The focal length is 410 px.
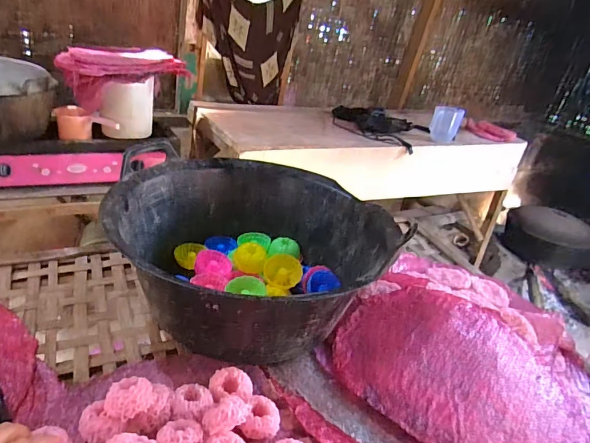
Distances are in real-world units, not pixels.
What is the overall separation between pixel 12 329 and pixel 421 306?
61.5 centimetres

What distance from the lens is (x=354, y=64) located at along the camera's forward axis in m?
2.512

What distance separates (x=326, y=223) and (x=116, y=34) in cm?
164.6

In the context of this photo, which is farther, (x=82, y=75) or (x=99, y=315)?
(x=82, y=75)

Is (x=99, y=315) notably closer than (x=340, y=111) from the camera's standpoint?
Yes

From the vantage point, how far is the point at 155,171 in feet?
2.189

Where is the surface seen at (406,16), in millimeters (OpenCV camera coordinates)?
(604, -1132, 2426)

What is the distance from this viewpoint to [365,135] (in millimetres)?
1916

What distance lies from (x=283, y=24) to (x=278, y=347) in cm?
190.1

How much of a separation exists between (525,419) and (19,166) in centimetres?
154.5

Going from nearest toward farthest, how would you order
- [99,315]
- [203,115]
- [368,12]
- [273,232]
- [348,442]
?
[348,442], [99,315], [273,232], [203,115], [368,12]

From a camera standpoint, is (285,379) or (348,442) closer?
(348,442)

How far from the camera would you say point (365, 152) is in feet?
6.124

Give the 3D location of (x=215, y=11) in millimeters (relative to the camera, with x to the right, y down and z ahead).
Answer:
(-370, -947, 1882)

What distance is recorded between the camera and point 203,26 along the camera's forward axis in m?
1.903

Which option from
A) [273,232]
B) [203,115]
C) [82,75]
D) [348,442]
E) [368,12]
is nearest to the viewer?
[348,442]

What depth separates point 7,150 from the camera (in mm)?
1282

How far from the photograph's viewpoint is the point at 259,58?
6.784 feet

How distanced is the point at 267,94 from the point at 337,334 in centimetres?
177.4

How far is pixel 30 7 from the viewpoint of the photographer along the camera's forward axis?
5.330 feet

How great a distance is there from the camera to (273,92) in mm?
2193

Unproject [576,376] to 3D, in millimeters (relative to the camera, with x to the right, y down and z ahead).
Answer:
(443, 249, 689)

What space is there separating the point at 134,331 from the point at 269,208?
1.125ft
